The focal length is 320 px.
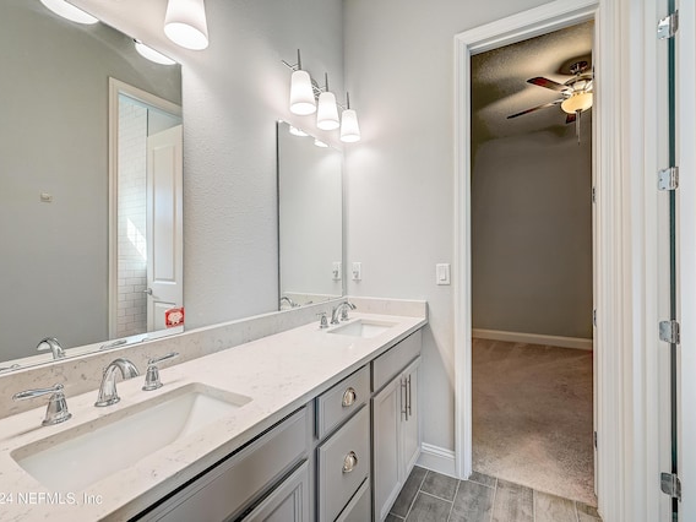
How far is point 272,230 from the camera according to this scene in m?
1.68

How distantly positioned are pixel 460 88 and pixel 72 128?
1753mm

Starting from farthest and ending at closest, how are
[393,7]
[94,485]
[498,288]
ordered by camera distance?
1. [498,288]
2. [393,7]
3. [94,485]

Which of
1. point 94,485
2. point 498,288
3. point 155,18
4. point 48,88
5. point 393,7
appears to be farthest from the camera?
point 498,288

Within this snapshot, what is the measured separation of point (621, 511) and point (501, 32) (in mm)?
2397

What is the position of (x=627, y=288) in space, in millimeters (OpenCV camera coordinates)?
(1216, 120, 1328)

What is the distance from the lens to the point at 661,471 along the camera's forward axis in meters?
1.22

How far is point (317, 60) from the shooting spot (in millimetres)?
2002

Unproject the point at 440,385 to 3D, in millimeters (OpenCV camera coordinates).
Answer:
(557, 743, 1880)

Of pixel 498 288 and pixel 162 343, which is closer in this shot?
pixel 162 343

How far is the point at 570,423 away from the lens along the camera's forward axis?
7.51ft

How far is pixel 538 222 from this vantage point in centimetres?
411

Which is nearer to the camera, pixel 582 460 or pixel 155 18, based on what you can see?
pixel 155 18

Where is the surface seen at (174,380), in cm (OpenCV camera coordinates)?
(-55, 38, 104)

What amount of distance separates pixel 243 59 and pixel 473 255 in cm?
400

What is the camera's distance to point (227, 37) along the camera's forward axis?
4.77 feet

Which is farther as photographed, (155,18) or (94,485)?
(155,18)

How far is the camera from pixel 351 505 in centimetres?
115

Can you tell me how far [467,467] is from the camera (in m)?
1.79

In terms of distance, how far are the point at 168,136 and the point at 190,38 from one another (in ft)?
1.19

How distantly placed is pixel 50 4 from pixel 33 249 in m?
0.71

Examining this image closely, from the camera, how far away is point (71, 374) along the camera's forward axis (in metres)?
0.94

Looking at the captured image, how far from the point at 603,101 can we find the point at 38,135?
2198 mm
